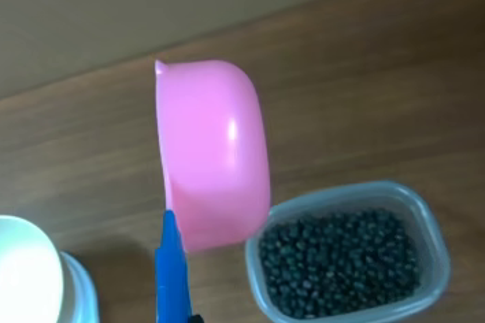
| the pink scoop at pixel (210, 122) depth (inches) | 5.4 |
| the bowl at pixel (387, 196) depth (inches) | 15.6 |
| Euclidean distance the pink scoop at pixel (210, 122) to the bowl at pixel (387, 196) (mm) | 312 |
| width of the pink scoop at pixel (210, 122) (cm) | 3.3 |
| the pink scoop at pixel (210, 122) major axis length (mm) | 62 |
